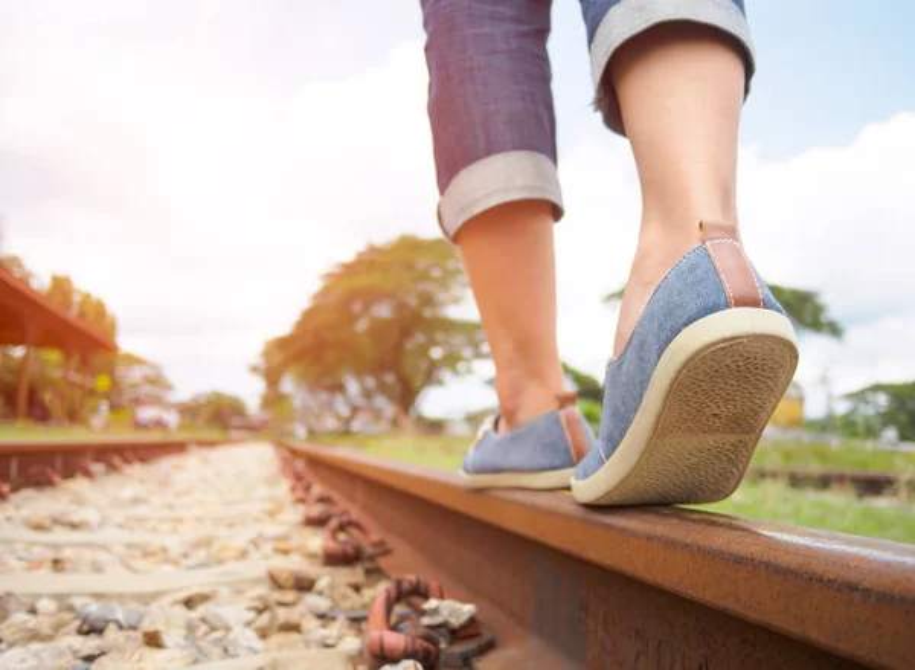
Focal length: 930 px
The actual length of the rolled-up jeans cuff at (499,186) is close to 133 mm.
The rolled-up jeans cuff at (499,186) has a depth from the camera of 985 mm.
